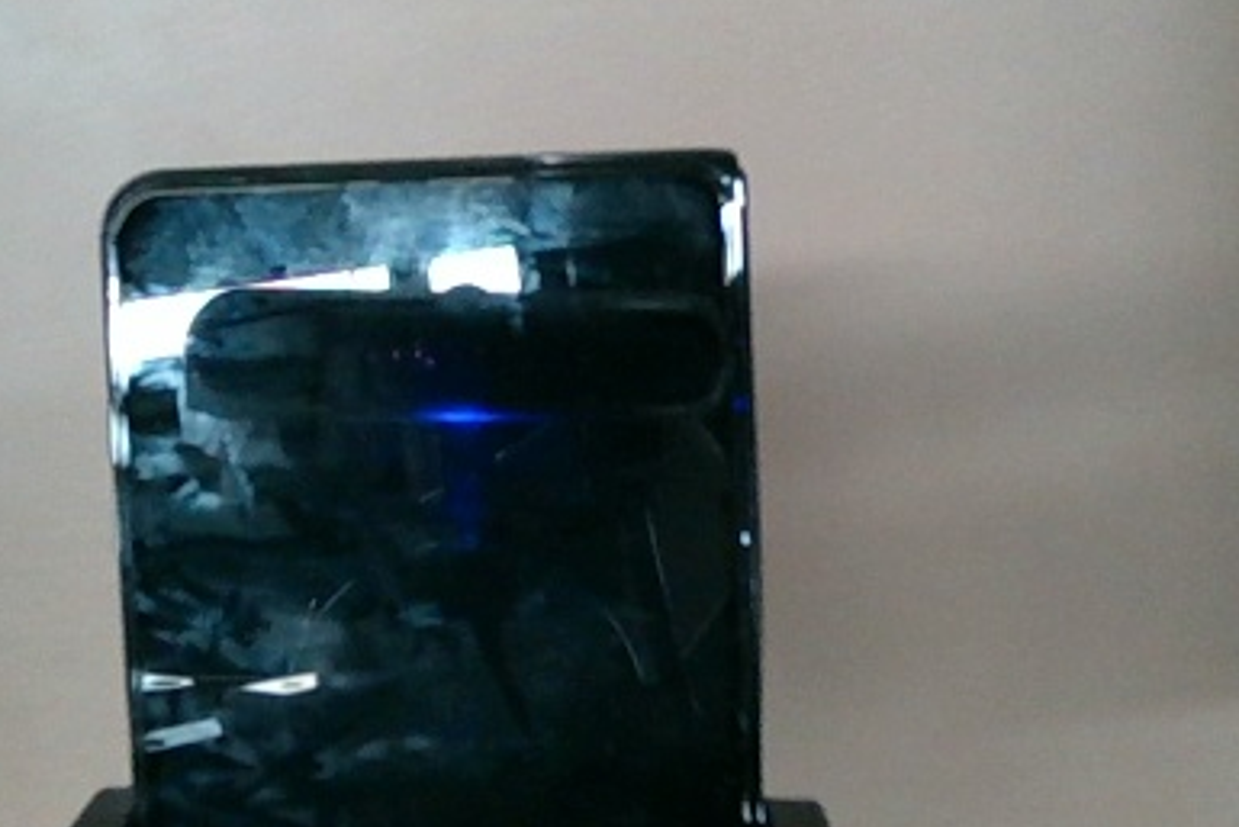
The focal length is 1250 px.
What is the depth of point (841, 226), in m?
0.34
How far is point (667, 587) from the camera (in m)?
0.15
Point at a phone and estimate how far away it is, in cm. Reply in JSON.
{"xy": [432, 403], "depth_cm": 14.7}
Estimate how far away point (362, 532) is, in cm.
14.7
